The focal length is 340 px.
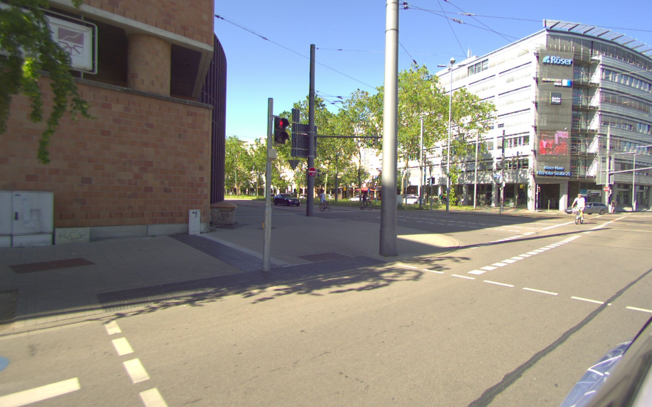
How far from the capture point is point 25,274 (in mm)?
6158

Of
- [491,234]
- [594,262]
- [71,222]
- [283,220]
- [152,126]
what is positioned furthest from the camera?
[283,220]

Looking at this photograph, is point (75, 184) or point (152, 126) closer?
point (75, 184)

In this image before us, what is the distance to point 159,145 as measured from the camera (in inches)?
445

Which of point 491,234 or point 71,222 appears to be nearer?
point 71,222

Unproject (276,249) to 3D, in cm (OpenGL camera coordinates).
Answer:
(-135, -123, -941)

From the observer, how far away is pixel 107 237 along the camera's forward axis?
34.1 feet

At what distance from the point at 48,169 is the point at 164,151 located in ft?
10.2

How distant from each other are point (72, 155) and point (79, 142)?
0.41m

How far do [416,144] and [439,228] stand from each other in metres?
31.9

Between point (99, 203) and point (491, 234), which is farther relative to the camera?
point (491, 234)

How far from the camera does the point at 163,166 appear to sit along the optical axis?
11404 mm

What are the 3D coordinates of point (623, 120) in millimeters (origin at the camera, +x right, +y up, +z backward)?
(44238, 11930, -51393)

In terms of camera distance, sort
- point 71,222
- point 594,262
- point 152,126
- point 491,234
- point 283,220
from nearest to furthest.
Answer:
point 594,262 < point 71,222 < point 152,126 < point 491,234 < point 283,220

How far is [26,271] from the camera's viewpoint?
6357mm

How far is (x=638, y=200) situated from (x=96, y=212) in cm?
6904

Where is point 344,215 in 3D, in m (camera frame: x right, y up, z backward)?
(1.33, -0.84, -25.19)

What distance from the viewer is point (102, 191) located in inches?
403

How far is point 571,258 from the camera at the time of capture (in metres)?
8.95

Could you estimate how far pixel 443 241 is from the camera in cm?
1231

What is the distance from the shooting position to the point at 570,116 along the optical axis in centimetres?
4804

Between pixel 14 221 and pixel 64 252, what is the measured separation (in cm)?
191

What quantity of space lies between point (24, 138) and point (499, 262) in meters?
12.6
